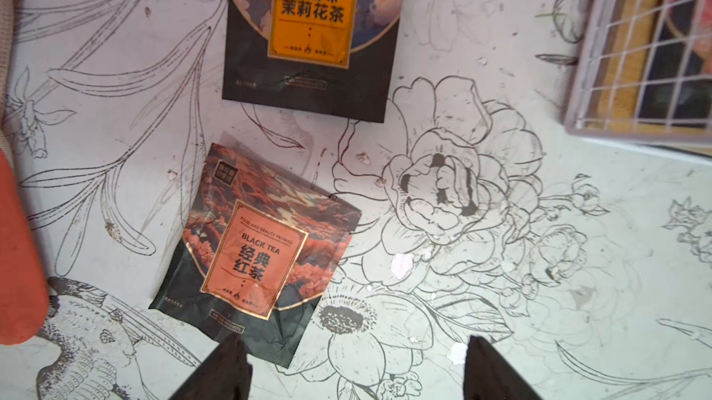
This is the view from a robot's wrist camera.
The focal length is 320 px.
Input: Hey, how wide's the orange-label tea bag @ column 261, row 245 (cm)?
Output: approx. 3.6cm
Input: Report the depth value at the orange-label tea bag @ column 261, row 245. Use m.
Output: approx. 0.157m
